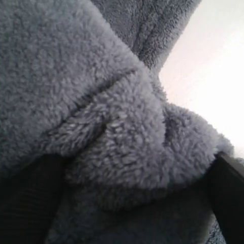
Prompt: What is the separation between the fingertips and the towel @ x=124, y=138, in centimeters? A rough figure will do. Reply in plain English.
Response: From the end effector fingertips to the towel @ x=124, y=138 it is 4 centimeters.

